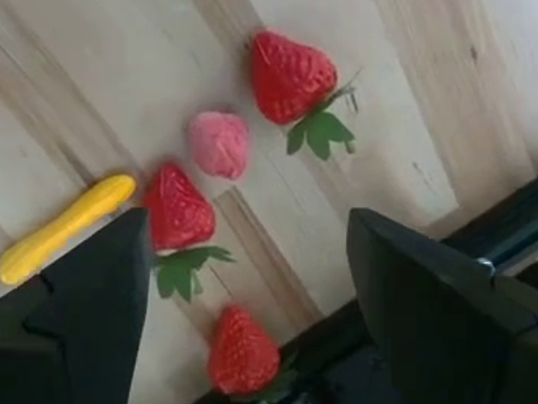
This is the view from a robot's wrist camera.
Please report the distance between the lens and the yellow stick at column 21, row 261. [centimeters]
I'd say 20.2 cm.
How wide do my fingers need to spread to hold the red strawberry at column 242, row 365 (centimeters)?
3.1 cm or so.
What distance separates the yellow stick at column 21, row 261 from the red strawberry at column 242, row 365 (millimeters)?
roughly 107 mm
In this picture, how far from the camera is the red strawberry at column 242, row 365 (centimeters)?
Maybe 22.7 cm.
